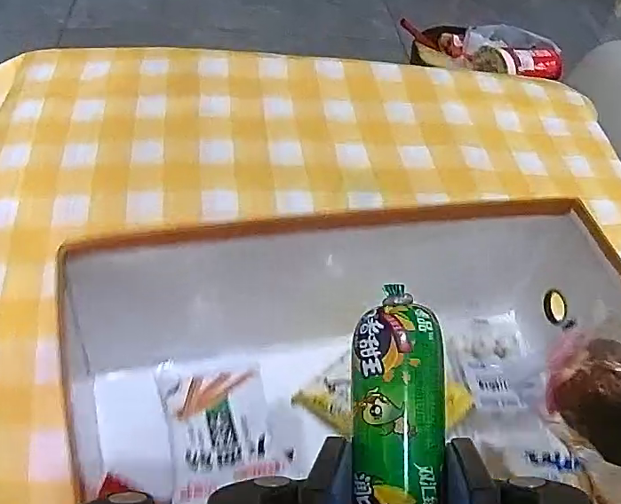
The z-distance from the camera to point (450, 295) is 42 cm.
The z-distance from the camera to point (203, 423) is 33 cm.
The z-distance from the camera to point (496, 261) is 40 cm.
The z-distance from the camera to point (282, 405) is 38 cm.
The z-distance from the camera to point (88, 388) is 35 cm.
The z-distance from the camera to point (605, 81) is 86 cm.
Point (124, 299) sits 34 cm from the camera.
